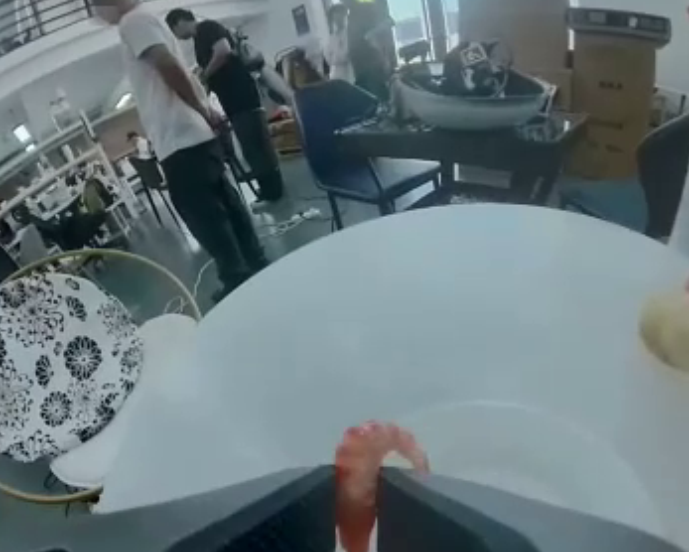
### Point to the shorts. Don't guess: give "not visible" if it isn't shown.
not visible

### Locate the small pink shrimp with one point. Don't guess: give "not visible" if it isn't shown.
(358,495)

